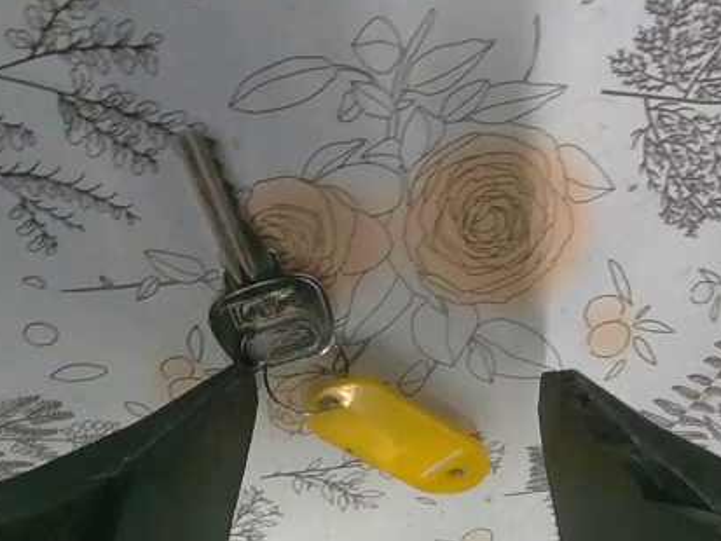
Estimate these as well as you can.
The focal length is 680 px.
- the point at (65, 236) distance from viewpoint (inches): 5
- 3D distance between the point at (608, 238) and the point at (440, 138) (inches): 2
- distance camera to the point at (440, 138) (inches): 5
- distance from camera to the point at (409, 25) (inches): 5
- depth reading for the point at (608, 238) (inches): 6
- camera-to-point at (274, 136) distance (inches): 5
